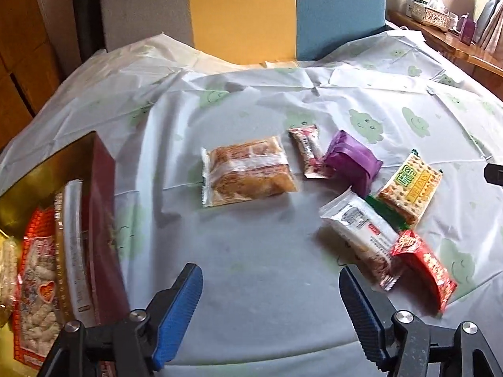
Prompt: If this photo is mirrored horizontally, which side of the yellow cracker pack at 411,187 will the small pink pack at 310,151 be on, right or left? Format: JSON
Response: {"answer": "right"}

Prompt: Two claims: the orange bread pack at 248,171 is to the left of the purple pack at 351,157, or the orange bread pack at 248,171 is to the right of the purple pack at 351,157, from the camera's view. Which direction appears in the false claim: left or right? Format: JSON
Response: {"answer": "right"}

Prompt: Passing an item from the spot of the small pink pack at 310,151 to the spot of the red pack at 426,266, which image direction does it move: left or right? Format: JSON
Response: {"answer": "right"}

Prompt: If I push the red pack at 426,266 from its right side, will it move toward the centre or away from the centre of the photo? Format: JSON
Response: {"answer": "toward the centre"}

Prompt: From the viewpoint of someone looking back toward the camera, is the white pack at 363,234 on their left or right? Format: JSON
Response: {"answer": "left"}

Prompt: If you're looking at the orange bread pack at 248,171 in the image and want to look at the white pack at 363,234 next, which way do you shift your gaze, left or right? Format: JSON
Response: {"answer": "right"}

